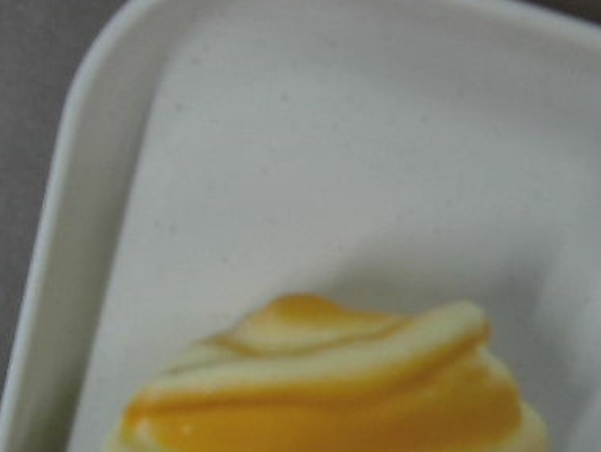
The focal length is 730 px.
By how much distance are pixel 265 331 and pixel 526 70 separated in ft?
0.19

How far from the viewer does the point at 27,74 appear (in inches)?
4.77

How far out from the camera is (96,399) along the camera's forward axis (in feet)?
0.42

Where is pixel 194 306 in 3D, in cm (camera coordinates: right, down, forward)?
(-1.8, 1.4, 12.5)

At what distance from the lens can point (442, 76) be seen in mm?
117

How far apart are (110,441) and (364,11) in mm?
78

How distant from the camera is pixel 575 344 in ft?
0.41

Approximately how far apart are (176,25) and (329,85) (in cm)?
2.5

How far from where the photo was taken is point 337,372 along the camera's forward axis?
0.11 m

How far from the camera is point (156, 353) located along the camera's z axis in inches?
5.01

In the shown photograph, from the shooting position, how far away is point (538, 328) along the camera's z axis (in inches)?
4.93

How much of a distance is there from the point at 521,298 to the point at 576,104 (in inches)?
1.26

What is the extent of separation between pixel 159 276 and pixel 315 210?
0.03m

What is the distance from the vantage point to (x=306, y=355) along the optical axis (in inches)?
4.40

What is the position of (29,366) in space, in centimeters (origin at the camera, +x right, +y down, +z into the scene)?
(-4.5, 2.3, 11.8)

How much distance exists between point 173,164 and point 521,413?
6.8cm

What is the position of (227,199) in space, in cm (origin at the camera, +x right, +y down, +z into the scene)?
(-1.2, -0.4, 12.2)

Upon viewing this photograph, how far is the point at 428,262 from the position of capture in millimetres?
123
